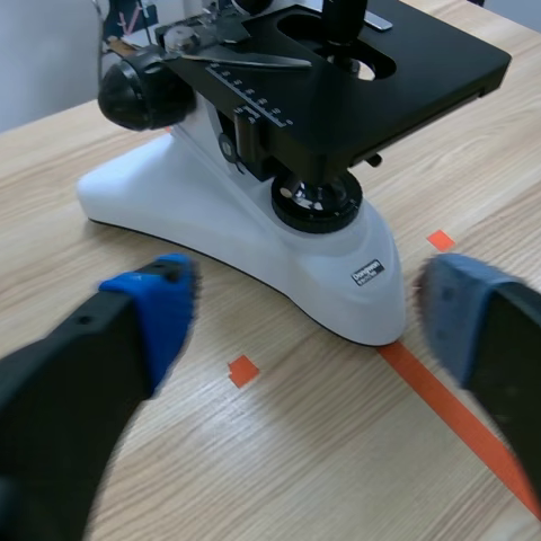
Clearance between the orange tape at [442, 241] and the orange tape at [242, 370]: 195 millimeters
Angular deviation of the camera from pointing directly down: 37°
